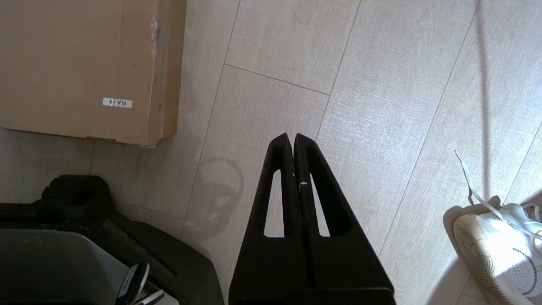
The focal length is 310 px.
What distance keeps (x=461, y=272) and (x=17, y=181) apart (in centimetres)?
93.8

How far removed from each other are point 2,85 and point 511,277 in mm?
892

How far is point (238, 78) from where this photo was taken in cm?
55.6

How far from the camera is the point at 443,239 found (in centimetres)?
62.7

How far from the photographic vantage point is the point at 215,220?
61.0 cm

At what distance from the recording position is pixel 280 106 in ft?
1.86

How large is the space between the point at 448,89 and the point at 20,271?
724 millimetres

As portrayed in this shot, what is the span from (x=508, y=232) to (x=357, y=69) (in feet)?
1.36

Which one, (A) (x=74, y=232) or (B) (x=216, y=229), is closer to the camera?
(A) (x=74, y=232)

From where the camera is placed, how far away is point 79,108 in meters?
0.41

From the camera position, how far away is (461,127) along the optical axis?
1.913ft

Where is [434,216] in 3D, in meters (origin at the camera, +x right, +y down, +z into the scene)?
(0.335, 0.132, 0.618)

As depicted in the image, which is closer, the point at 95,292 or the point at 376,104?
the point at 95,292

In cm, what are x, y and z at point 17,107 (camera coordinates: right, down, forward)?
(-35.8, -6.3, 41.1)

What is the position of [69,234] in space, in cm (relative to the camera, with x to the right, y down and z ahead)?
(-24.0, 9.7, 34.8)

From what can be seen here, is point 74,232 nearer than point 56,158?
Yes

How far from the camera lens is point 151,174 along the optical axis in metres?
0.59

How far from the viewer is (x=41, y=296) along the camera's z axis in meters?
0.37

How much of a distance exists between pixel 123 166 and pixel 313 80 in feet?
1.32

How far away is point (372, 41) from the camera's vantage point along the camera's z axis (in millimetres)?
541

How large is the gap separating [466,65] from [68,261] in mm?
702
